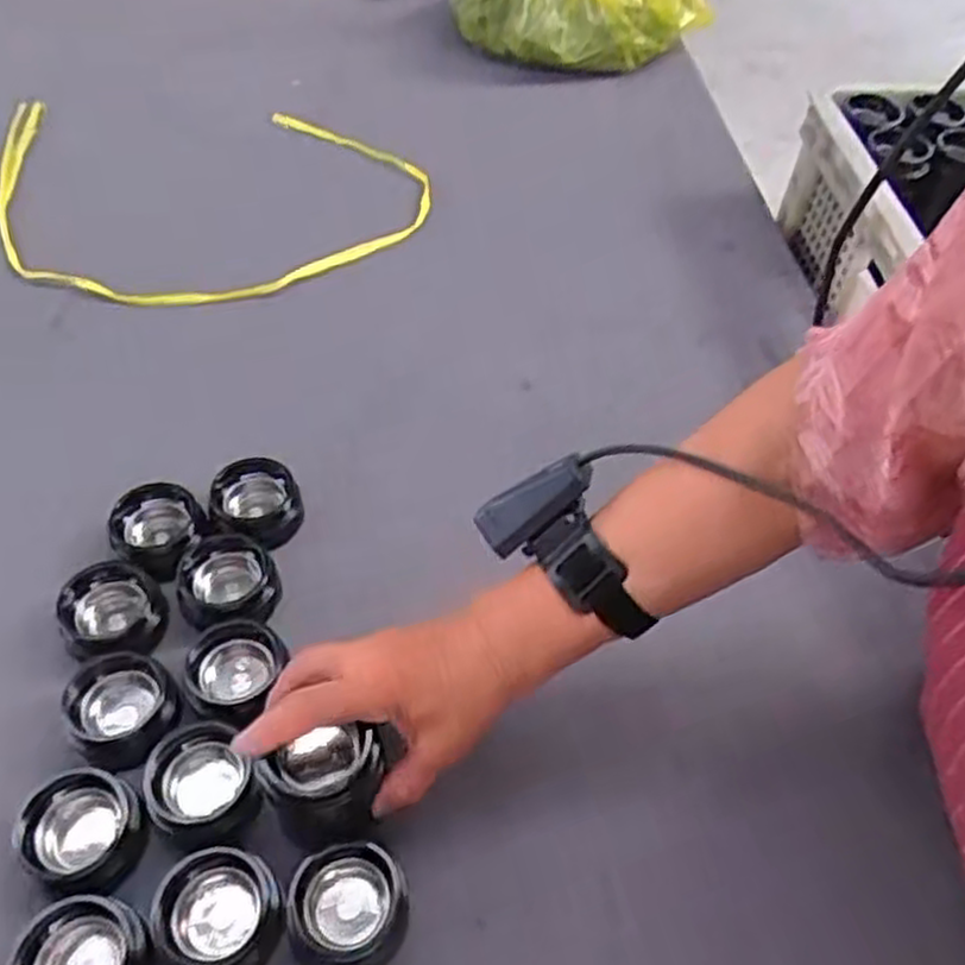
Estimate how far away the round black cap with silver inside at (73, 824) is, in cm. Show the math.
Endpoints: (15, 832), (147, 832)
Actual span ≈ 7.6 cm
Apparent span = 147 − 15 = 132 px
Focal length ≈ 880 px
Distance from the camera = focal length × actual span / apparent span = 880 × 7.6 / 132 = 50.7 cm
